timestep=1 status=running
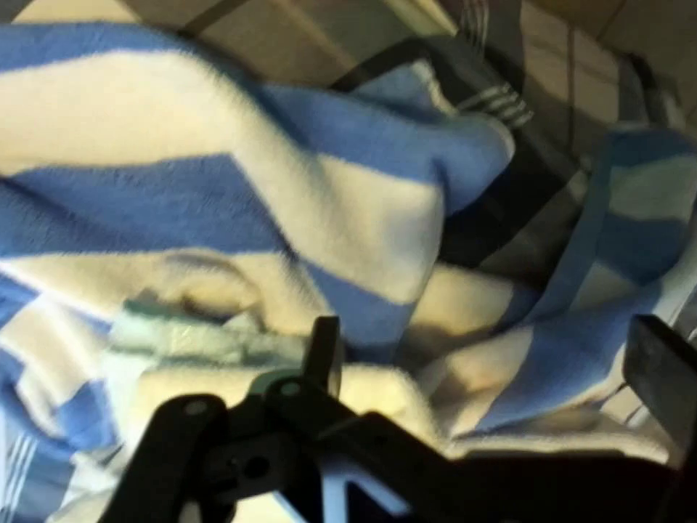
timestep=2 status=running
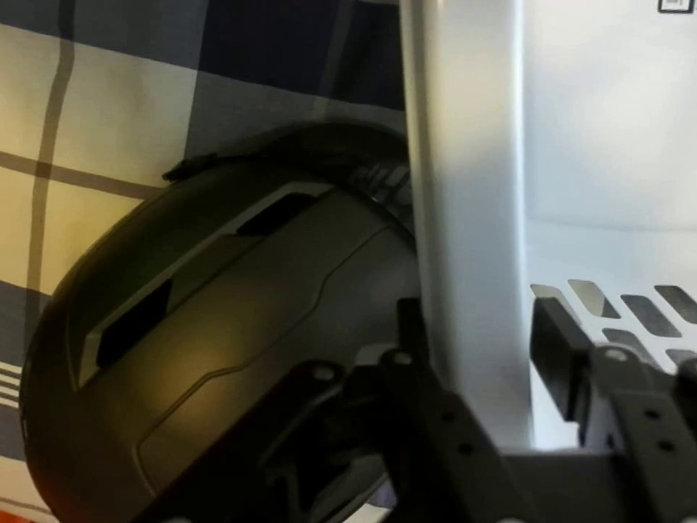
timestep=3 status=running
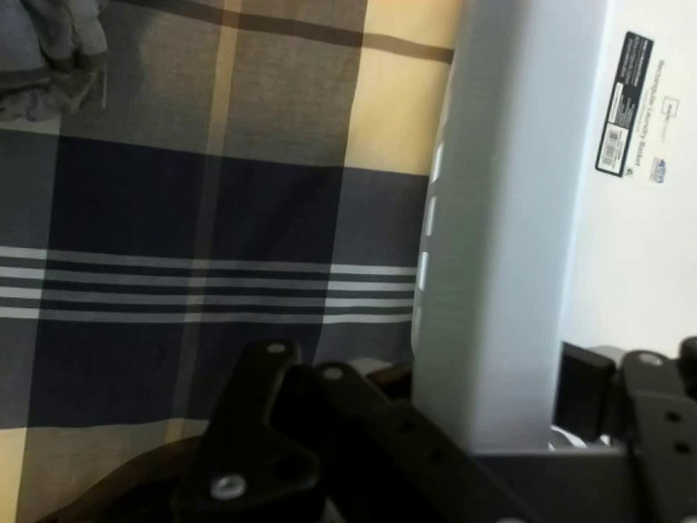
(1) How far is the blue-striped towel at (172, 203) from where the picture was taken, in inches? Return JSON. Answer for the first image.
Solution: {"result_in": 13.9}
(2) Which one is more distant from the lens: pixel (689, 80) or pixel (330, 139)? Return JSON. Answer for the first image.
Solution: {"result": "pixel (689, 80)"}
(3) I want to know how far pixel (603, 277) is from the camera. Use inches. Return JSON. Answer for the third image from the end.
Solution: {"result_in": 15.4}
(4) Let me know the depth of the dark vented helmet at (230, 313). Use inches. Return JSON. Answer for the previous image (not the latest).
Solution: {"result_in": 9.1}
